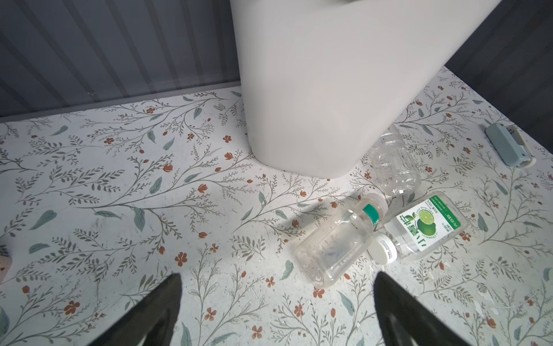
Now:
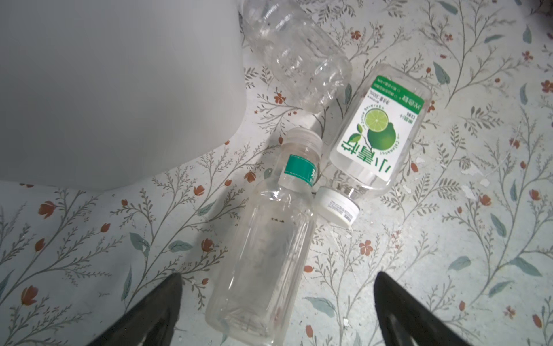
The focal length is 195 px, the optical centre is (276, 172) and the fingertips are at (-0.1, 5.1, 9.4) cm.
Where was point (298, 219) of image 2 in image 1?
[363, 235]
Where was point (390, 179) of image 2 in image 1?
[422, 252]
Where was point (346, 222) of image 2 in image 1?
[386, 257]
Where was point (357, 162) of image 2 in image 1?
[406, 230]
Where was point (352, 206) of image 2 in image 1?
[394, 251]
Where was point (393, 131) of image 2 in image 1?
[434, 228]
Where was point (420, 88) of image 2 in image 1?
[462, 218]
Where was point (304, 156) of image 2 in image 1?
[376, 209]
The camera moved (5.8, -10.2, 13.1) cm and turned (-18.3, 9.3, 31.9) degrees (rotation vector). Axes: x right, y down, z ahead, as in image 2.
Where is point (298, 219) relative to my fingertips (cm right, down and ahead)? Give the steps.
Match in image 1: (363, 235)
Lens distortion: small
With the camera's turn undone = (363, 235) rotated by (18.3, -9.3, -31.9) degrees = (330, 129)
Parallax in y = 129 − 219 = -90 px
Pixels from centre = 129 − 172 = -43 px
Depth = (focal length × move down − pixels from centre × move ahead) ÷ parallax = (195 × (-10.2) − (-43) × 13.1) ÷ (-90) = (-1989 − (-563.3)) ÷ (-90) = -1425.7 ÷ (-90) = 15.8 cm
Right of the camera ≈ 1.8 cm
Down from the camera ≈ 3.5 cm
Offset = (right, down, depth) − fingertips = (1.8, 3.5, 15.8) − (-0.1, 5.1, 9.4) = (1.9, -1.6, 6.4) cm
Between the fingers? no
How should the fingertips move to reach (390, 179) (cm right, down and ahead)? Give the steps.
Match in image 1: (422, 252)
Lens distortion: small, but non-square pixels can throw off triangulation
Estimated depth ≈ 17.1 cm
Right of the camera = (x − centre x) × depth ÷ focal length = (390 − 276) × 17.1 ÷ 195 = 10.0 cm
Down from the camera = (y − centre y) × depth ÷ focal length = (179 − 172) × 17.1 ÷ 195 = 0.6 cm
Offset = (right, down, depth) − fingertips = (10.0, 0.6, 17.1) − (-0.1, 5.1, 9.4) = (10.1, -4.5, 7.7) cm
Between the fingers? no
